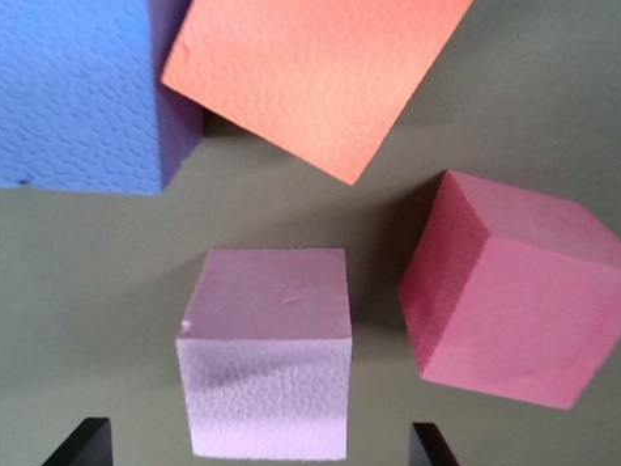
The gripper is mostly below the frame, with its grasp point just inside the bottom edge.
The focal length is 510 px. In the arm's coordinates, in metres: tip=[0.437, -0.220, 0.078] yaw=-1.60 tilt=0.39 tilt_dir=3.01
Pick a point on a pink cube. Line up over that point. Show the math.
Pink cube: pixel (519, 289)
Going straight down, the gripper lands at: (266, 401)
Offset right in the image ≈ 0.083 m
Offset up in the image ≈ 0.045 m
Image right, in the arm's axes = (cos(yaw), sin(yaw)) = (cos(-1.60), sin(-1.60)) = (-0.029, -1.000)
Image up, in the arm's axes = (-sin(yaw), cos(yaw)) = (1.000, -0.029)
Move = offset right × image right + offset up × image up = 0.083 × (-0.029, -1.000) + 0.045 × (1.000, -0.029) = (0.043, -0.084) m
Target = tip + move = (0.437, -0.220) + (0.043, -0.084) = (0.480, -0.304) m
Length of the move = √(0.043² + (-0.084)²) = 0.094 m
Lined up already (within 0.02 m)? 0.094 ≥ 0.02, so no
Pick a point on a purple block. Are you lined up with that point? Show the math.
Purple block: pixel (264, 343)
Going straight down, the gripper lands at: (266, 401)
Offset right in the image ≈ 0.000 m
Offset up in the image ≈ 0.026 m
Image right, in the arm's axes = (cos(yaw), sin(yaw)) = (cos(-1.60), sin(-1.60)) = (-0.029, -1.000)
Image up, in the arm's axes = (-sin(yaw), cos(yaw)) = (1.000, -0.029)
Move = offset right × image right + offset up × image up = 0.000 × (-0.029, -1.000) + 0.026 × (1.000, -0.029) = (0.026, -0.001) m
Target = tip + move = (0.437, -0.220) + (0.026, -0.001) = (0.463, -0.221) m
Length of the move = √(0.026² + (-0.001)²) = 0.026 m
Lined up (within 0.02 m)? 0.026 ≥ 0.02, so no
